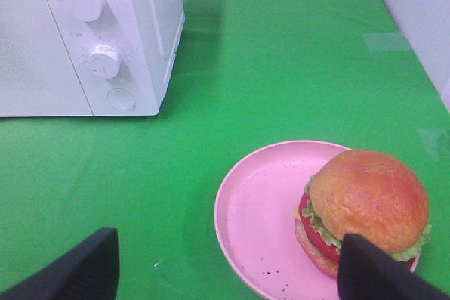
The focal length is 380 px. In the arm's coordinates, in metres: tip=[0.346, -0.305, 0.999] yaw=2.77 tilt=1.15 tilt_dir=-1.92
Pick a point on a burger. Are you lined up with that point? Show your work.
Burger: pixel (365, 210)
Spot straight below the gripper: below the picture
Offset right in the picture: about 0.103 m
Offset up in the picture: about 0.123 m
Picture right, in the arm's axes = (cos(yaw), sin(yaw)) = (cos(2.77), sin(2.77)) = (-0.932, 0.363)
Picture up, in the arm's axes = (-sin(yaw), cos(yaw)) = (-0.363, -0.932)
Move = offset right * picture right + offset up * picture up = 0.103 * (-0.932, 0.363) + 0.123 * (-0.363, -0.932) = (-0.141, -0.077) m
Goal = tip + move = (0.346, -0.305) + (-0.141, -0.077) = (0.205, -0.382) m
Distance to move = sqrt((-0.141)^2 + (-0.077)^2) = 0.161 m
Lined up (within 0.02 m)? 0.161 >= 0.02, so no
